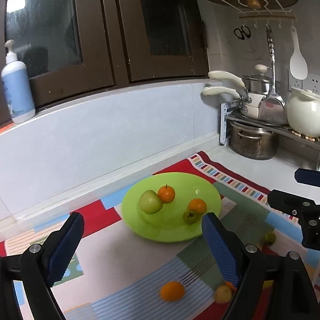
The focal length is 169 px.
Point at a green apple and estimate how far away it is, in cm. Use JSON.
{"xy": [150, 201], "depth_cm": 34.2}
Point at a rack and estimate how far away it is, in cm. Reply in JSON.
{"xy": [280, 127], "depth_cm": 38.3}
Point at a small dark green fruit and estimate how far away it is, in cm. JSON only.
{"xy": [189, 217], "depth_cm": 30.7}
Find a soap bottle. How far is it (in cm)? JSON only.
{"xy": [17, 92], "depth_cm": 24.3}
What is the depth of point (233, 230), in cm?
28.3
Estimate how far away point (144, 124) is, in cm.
42.7
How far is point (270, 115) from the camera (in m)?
0.388
